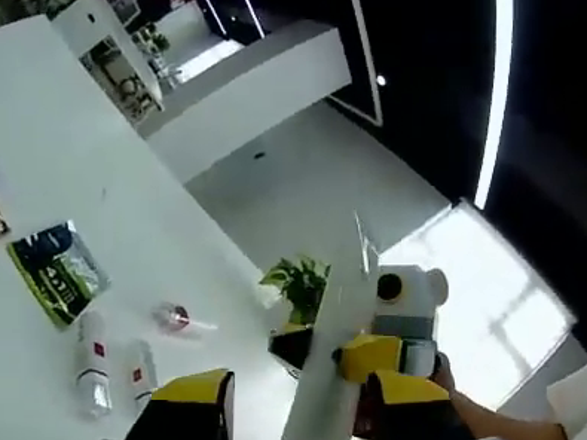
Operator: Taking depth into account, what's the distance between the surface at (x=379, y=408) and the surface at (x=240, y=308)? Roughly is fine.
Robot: 3 feet
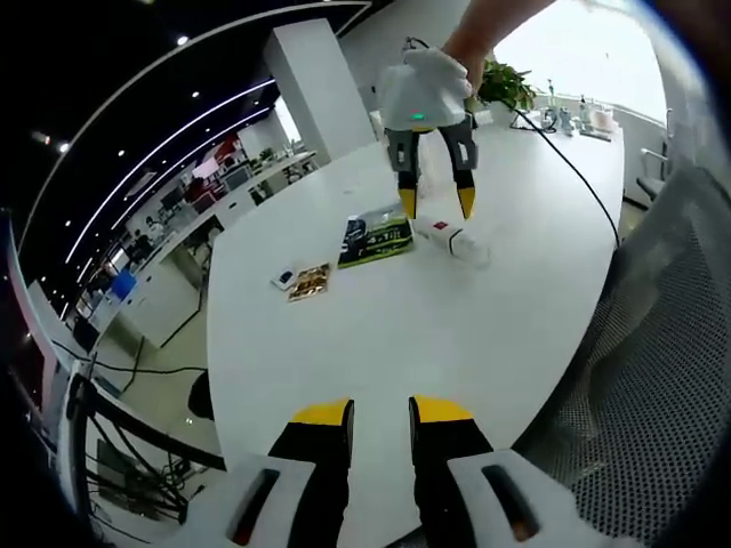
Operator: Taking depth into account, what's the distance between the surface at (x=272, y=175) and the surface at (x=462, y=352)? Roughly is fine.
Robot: 8 feet
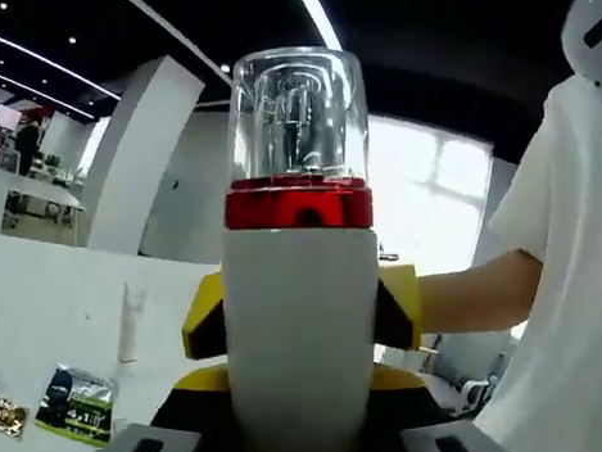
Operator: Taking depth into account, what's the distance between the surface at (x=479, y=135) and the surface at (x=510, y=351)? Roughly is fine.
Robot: 7 feet
